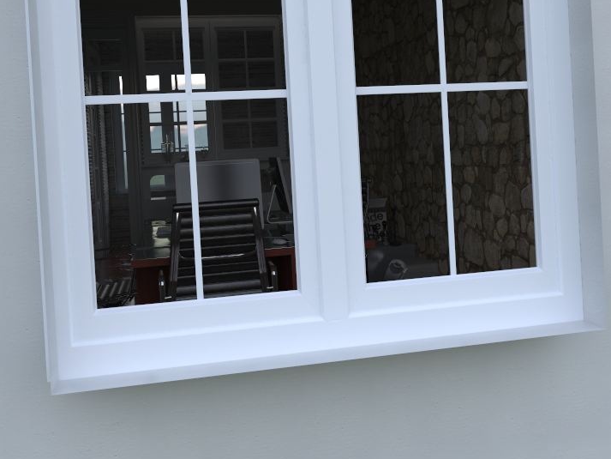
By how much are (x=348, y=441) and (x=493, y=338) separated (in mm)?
547

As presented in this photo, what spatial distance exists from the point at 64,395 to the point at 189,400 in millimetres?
338

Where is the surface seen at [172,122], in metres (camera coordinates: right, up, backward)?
(-1.37, 1.11, -7.86)

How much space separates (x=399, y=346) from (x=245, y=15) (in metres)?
6.39

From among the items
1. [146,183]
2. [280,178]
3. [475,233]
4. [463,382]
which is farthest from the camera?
[146,183]

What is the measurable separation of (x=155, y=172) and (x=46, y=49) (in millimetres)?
5837

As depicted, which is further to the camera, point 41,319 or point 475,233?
point 475,233

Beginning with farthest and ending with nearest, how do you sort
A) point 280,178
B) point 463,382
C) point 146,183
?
point 146,183
point 280,178
point 463,382

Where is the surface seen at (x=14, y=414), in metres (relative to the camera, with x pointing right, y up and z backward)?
(-0.78, -0.50, -2.16)

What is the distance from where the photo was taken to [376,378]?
91.8 inches

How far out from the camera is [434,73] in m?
5.33

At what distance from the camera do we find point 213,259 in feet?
12.4

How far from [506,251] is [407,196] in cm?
190

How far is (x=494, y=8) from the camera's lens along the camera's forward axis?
4241 millimetres

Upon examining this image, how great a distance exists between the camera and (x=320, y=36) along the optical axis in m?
2.07

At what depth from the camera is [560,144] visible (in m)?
2.22

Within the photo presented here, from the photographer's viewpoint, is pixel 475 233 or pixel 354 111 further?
pixel 475 233

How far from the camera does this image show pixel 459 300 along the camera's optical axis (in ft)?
7.30

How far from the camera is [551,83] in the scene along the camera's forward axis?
221 cm

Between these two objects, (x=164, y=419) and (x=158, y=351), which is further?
(x=164, y=419)

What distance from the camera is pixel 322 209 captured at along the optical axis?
2.12 metres

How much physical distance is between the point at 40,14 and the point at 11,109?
29 centimetres

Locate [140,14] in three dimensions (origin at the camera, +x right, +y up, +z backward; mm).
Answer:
(-1611, 2104, -7387)
